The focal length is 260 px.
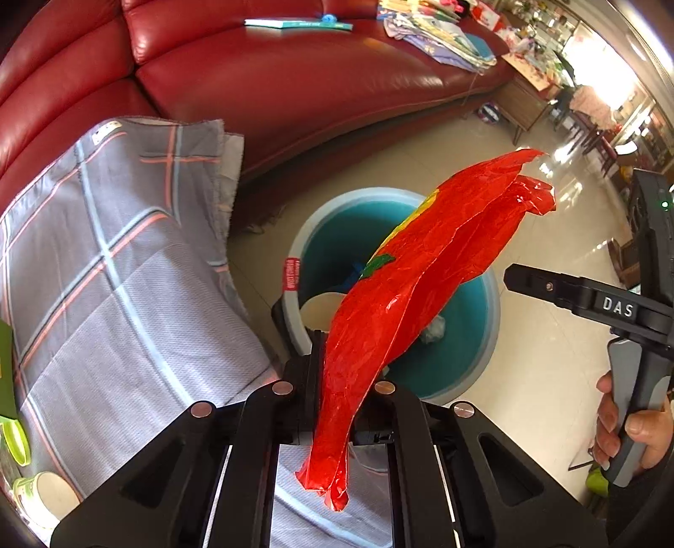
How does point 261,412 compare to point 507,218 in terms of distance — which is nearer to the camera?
point 261,412

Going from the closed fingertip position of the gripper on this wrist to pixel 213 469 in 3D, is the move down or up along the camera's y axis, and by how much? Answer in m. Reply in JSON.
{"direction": "down", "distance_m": 0.019}

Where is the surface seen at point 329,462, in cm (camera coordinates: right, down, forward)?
(0.0, 5.9, 6.6)

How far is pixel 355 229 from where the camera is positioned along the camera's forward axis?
301mm

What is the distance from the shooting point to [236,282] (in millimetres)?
645

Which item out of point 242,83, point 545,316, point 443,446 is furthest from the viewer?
point 545,316

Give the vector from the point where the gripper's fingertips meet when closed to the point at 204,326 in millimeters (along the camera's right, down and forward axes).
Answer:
(-76, -3, 14)

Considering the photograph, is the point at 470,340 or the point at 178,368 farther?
the point at 470,340

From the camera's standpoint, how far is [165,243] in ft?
0.520

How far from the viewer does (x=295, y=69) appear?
38.6 cm

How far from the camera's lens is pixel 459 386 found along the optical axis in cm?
20.6

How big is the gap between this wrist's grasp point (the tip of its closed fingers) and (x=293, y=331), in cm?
7.7

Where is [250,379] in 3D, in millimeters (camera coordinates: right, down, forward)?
(-46, 61, 139)

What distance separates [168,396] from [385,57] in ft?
2.518

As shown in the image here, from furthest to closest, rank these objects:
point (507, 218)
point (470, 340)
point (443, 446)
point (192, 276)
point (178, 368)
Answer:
point (470, 340) > point (192, 276) > point (178, 368) > point (507, 218) > point (443, 446)

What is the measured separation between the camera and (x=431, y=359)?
0.303 meters

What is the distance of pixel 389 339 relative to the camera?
0.079 m

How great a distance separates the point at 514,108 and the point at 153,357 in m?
1.898

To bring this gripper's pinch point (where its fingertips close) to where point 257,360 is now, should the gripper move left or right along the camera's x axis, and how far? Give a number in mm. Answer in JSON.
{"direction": "left", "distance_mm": 44}

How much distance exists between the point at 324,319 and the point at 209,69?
1.729 feet

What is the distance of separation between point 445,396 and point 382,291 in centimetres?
17.8

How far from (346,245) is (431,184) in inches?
29.33

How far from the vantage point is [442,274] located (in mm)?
99

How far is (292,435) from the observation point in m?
0.066

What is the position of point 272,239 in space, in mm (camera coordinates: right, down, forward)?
(-156, -95, 700)

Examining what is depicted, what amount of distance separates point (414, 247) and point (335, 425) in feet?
0.216

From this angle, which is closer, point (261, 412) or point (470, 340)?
point (261, 412)
